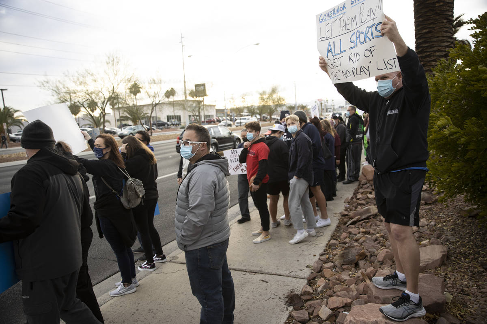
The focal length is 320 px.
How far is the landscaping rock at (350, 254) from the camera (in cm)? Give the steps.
Edges: (338, 262), (364, 249)
Real span ~ 34.1 cm
Apparent span = sqrt((364 - 338)**2 + (262 - 249)**2) = 29 px
Depth = focal length * real span / apparent span = 320 * 34.1 / 29 = 376.3 cm
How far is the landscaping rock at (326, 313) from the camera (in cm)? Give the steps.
Edges: (321, 306), (332, 314)
Real span ~ 12.0 cm
Apparent span = sqrt((332 - 321)**2 + (314 - 306)**2) = 14 px
Depth = focal length * real span / apparent span = 320 * 12.0 / 14 = 274.3 cm
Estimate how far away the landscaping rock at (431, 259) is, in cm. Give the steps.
Edges: (420, 255), (446, 255)
Real span ~ 26.0 cm
Apparent span = 446 - 420 = 26 px
Depth = focal length * real span / apparent span = 320 * 26.0 / 26 = 320.0 cm
